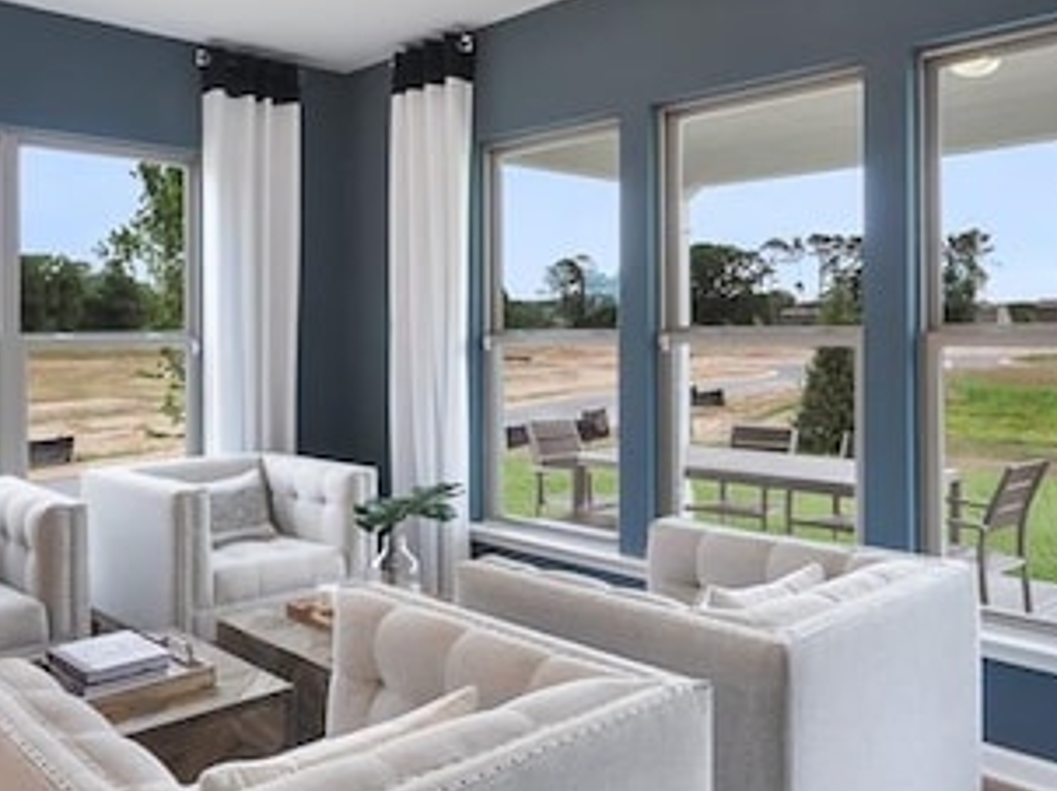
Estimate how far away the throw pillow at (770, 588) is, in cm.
213.1
